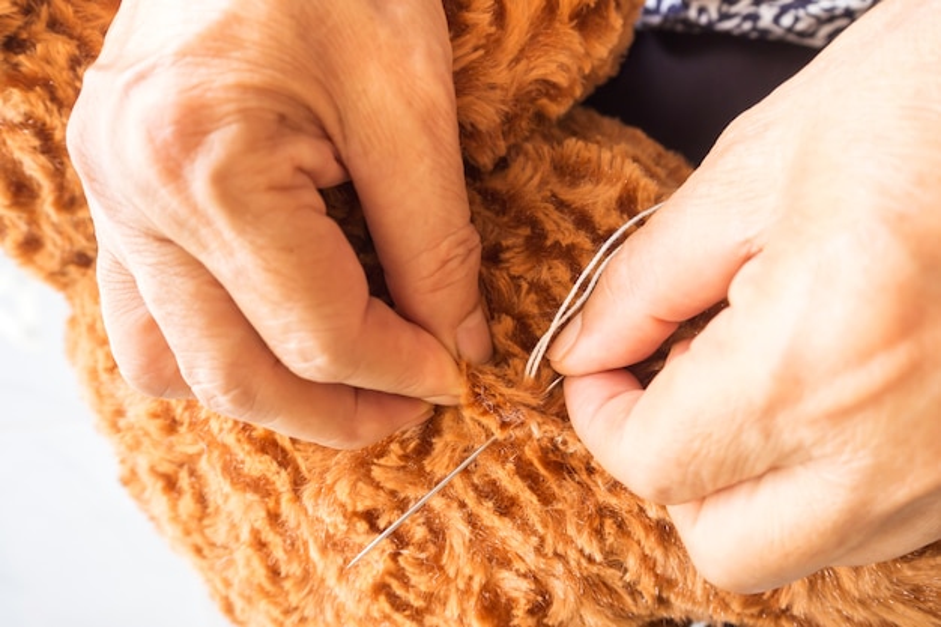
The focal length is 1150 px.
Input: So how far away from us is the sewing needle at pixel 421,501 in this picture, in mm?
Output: 250 mm
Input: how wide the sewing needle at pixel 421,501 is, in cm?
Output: 0.1 cm
